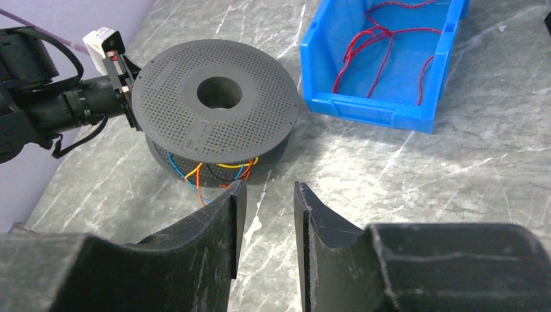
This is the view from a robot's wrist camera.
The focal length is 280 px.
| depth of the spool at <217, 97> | 38 cm |
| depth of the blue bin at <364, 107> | 32 cm |
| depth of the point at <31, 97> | 34 cm |
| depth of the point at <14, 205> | 57 cm |
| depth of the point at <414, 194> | 32 cm |
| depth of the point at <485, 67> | 35 cm |
